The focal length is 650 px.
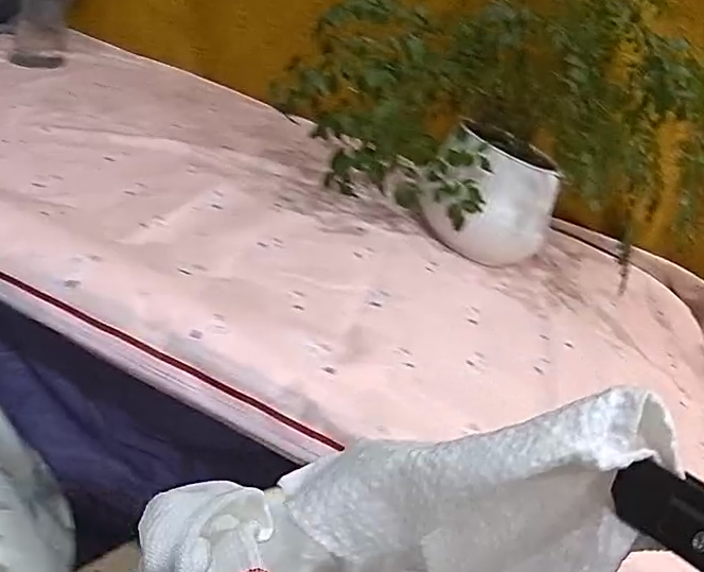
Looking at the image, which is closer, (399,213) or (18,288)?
(18,288)

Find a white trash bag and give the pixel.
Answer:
(212, 529)

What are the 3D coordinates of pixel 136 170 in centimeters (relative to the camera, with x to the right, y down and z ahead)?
(-22.3, -12.9, 66.7)

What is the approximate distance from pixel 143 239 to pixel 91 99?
0.425 metres

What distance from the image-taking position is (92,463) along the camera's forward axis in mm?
703

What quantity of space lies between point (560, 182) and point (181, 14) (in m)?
0.695

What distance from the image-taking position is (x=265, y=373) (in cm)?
42.5

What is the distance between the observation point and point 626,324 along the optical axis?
0.806m

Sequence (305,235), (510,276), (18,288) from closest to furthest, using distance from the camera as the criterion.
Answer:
1. (18,288)
2. (305,235)
3. (510,276)

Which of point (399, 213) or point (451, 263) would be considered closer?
point (451, 263)

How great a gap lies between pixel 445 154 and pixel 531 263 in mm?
216

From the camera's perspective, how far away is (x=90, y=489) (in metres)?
0.709

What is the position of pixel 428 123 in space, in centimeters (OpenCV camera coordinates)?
(9.6, -19.2, 75.6)

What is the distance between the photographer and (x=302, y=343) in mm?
475

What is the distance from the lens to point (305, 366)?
446mm

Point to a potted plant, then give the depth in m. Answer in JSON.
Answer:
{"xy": [498, 194], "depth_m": 0.708}

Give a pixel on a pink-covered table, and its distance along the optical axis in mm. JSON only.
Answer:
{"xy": [233, 247], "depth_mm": 578}

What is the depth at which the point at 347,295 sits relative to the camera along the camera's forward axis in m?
0.576

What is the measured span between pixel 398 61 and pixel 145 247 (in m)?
0.320

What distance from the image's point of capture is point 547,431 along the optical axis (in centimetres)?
14.9
